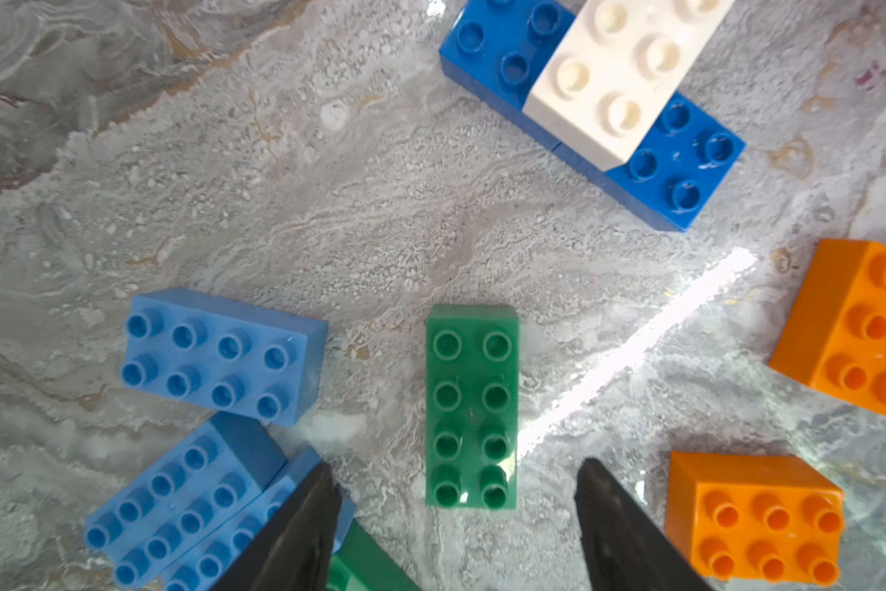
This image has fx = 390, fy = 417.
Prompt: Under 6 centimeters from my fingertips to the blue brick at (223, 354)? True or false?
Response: false

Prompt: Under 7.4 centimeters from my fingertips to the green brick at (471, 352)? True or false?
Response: true

